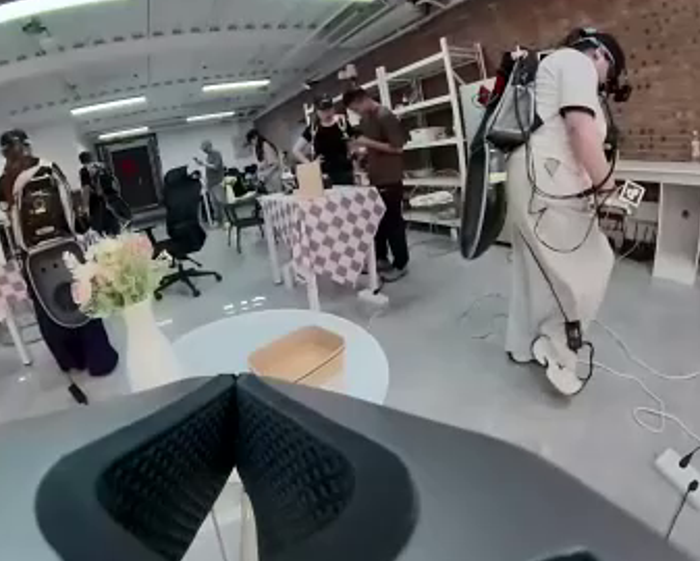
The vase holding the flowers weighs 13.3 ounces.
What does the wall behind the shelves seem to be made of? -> It seems to be made of reddish-brown brick.
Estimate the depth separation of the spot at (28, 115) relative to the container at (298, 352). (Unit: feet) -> Approximately 7.1 feet
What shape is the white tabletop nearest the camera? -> The white tabletop is round.
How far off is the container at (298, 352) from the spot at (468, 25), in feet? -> Approximately 12.5 feet
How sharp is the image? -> The image is rather soft and blurry, with little fine detail.
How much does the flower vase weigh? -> 13.3 ounces
